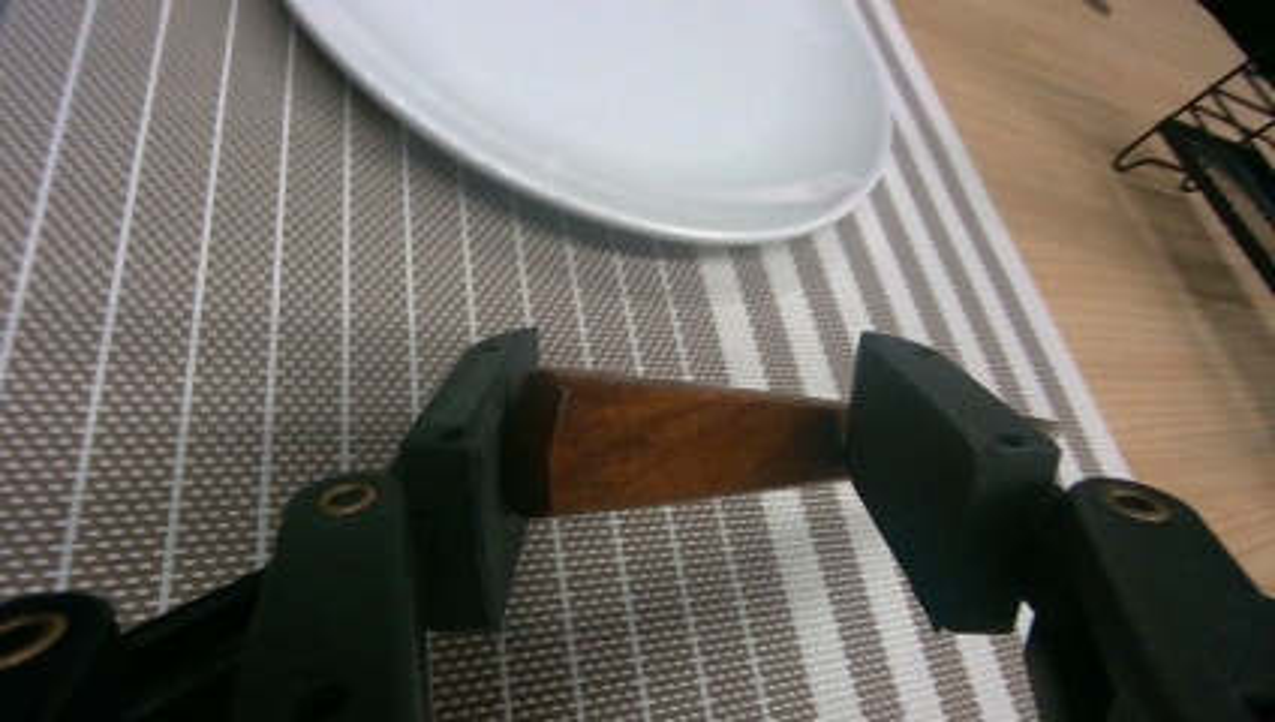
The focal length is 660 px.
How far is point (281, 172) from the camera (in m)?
0.14
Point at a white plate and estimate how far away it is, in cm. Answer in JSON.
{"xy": [684, 115], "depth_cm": 20.3}
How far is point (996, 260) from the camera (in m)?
0.24
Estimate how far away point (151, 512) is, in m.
0.10
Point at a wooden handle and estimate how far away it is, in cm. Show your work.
Position in the image: (590, 470)
Opposite edges: (673, 383), (673, 500)
Span in the image = 500 - 383 = 117 px
True span ≈ 1.7 cm
Distance from the camera = focal length · true span / span in the image = 660 · 1.7 / 117 = 9.6 cm
